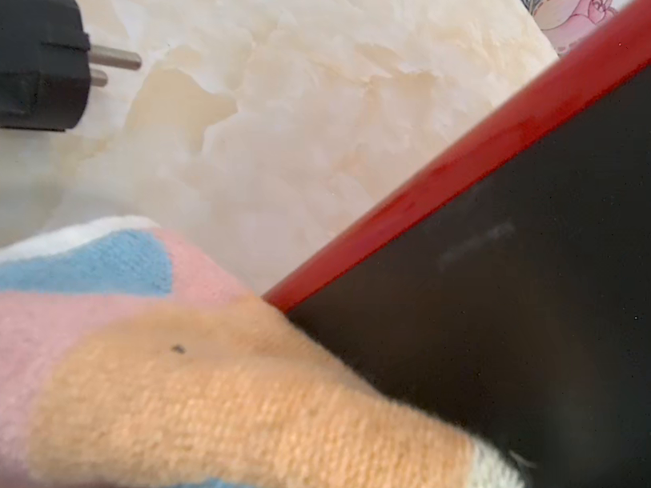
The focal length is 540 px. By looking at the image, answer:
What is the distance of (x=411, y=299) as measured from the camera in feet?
0.31

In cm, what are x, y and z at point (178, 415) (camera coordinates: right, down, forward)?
(-1.9, 2.2, 7.4)

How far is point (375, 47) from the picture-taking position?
27.3 cm

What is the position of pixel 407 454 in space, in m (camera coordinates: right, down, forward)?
(0.012, 0.028, 0.073)

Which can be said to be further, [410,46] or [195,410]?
[410,46]

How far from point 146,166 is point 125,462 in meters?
0.13

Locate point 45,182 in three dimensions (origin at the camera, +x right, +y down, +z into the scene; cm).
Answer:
(-7.7, -1.5, 16.9)

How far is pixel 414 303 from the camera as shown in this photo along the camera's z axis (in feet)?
0.31

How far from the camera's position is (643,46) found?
0.06 meters

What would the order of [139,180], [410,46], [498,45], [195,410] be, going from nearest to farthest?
[195,410], [139,180], [410,46], [498,45]

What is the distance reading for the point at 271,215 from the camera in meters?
0.20

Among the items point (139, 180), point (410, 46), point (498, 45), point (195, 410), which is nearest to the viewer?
point (195, 410)

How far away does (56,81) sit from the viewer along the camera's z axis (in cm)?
15.5

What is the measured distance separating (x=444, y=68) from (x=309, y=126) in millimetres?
109

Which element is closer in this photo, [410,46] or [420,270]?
[420,270]

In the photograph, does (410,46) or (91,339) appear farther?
(410,46)

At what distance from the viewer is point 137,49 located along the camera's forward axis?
20.4 centimetres

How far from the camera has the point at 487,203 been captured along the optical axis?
8.0 cm

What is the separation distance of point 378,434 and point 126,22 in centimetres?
18.0

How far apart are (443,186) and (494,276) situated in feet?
0.05

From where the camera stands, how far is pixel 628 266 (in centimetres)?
6.6

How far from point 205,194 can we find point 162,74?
0.149 ft
